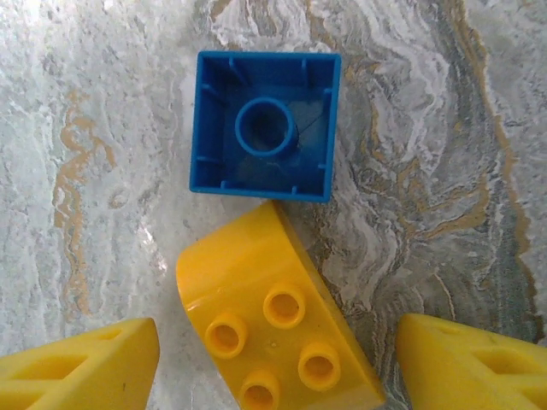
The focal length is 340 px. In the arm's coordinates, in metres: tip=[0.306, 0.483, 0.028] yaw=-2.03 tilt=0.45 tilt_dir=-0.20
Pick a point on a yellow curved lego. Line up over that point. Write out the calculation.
Yellow curved lego: at (273, 324)
Going straight down, the gripper lands at: (278, 331)
Gap right in the image ≈ 0.001 m
Gap up in the image ≈ 0.008 m
Image right, in the arm's axes = (cos(yaw), sin(yaw)) = (cos(-2.03), sin(-2.03)) = (-0.443, -0.896)
Image up, in the arm's axes = (-sin(yaw), cos(yaw)) = (0.896, -0.443)
Move = gap right × image right + gap up × image up = 0.001 × (-0.443, -0.896) + 0.008 × (0.896, -0.443) = (0.007, -0.004) m
Target = tip + move = (0.306, 0.483) + (0.007, -0.004) = (0.313, 0.479) m
Length of the move = √(0.007² + (-0.004)²) = 0.008 m
Lined up before moving (within 0.02 m)? 0.008 < 0.02, so yes
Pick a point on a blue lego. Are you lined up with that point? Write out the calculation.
Blue lego: at (266, 125)
Going straight down, the gripper lands at: (278, 331)
Gap right in the image ≈ -0.001 m
Gap up in the image ≈ 0.055 m
Image right, in the arm's axes = (cos(yaw), sin(yaw)) = (cos(-2.03), sin(-2.03)) = (-0.443, -0.896)
Image up, in the arm's axes = (-sin(yaw), cos(yaw)) = (0.896, -0.443)
Move = gap right × image right + gap up × image up = -0.001 × (-0.443, -0.896) + 0.055 × (0.896, -0.443) = (0.050, -0.023) m
Target = tip + move = (0.306, 0.483) + (0.050, -0.023) = (0.356, 0.460) m
Length of the move = √(0.050² + (-0.023)²) = 0.055 m
Lined up (within 0.02 m)? 0.055 ≥ 0.02, so no
